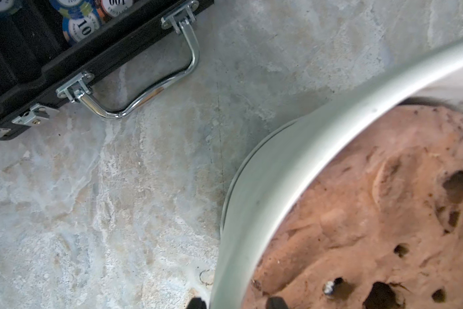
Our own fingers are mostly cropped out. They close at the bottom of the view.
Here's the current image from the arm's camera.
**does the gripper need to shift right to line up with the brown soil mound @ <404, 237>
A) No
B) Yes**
B

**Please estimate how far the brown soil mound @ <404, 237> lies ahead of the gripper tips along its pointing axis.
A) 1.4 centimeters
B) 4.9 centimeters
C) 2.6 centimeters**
C

